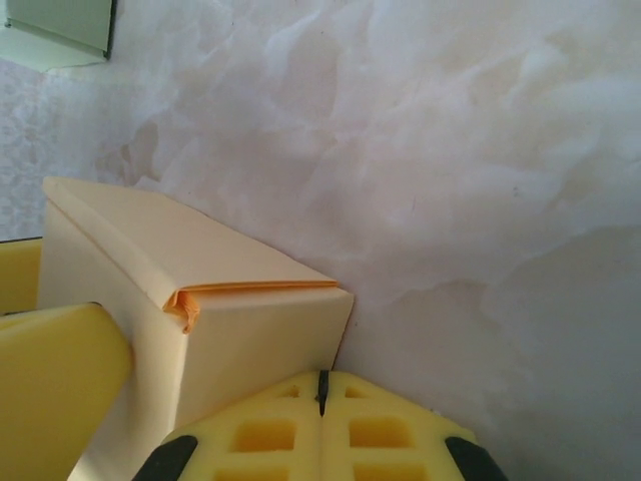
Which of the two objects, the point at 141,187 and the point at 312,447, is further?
the point at 141,187

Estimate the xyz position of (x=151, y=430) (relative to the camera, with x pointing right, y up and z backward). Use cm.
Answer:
(-3.2, -3.5, -7.3)

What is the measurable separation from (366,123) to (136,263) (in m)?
0.06

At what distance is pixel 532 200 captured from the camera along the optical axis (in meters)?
0.07

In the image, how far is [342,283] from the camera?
95 millimetres

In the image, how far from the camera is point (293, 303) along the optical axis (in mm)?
79

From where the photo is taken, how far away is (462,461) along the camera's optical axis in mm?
56

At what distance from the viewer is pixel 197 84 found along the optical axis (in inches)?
5.55

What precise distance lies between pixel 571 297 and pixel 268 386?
59mm

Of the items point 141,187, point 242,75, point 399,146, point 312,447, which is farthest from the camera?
point 141,187

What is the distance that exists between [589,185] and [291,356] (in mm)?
63

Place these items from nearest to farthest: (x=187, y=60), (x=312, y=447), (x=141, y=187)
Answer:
(x=312, y=447), (x=187, y=60), (x=141, y=187)

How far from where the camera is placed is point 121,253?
0.279 ft

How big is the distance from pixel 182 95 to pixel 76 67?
142 mm

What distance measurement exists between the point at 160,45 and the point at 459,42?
0.13 metres

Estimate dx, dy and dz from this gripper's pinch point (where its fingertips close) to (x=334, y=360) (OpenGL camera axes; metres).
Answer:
(0.003, 0.007, -0.002)

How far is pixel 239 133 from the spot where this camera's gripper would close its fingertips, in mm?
81

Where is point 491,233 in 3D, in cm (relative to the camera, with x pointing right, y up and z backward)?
(3.1, 0.2, -7.1)

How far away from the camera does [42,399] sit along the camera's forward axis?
6.1 centimetres

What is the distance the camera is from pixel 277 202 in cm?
11.1

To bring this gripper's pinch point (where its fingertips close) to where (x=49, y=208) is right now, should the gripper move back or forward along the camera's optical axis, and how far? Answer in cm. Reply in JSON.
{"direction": "forward", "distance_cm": 3.0}

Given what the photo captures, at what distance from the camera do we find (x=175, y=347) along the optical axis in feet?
0.22

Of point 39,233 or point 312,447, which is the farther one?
point 39,233

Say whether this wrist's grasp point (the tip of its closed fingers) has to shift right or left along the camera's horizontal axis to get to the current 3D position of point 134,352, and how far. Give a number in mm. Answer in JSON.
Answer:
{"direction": "left", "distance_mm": 38}

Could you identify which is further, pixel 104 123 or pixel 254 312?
pixel 104 123

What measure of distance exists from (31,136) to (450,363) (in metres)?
0.37

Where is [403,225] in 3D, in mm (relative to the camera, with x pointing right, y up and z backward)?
(17, 4, -84)
